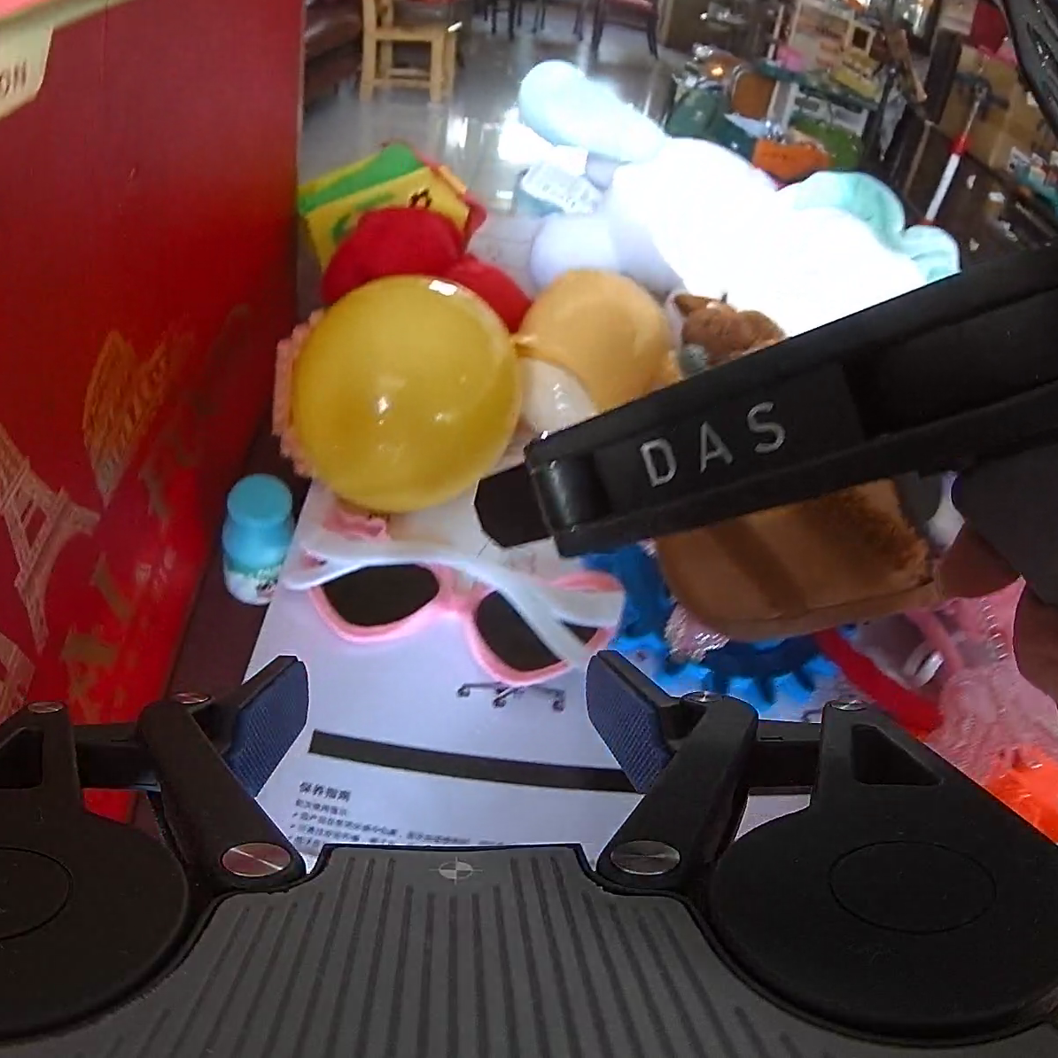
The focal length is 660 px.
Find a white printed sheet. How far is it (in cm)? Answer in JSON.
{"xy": [424, 793], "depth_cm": 20.0}
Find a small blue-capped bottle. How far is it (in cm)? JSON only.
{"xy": [258, 540], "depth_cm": 25.5}
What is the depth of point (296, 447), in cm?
26.9
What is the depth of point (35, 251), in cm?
12.4
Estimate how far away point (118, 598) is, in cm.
20.5
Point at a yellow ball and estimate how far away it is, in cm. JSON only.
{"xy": [411, 393], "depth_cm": 24.0}
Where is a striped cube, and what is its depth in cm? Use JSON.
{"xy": [389, 190], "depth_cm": 33.5}
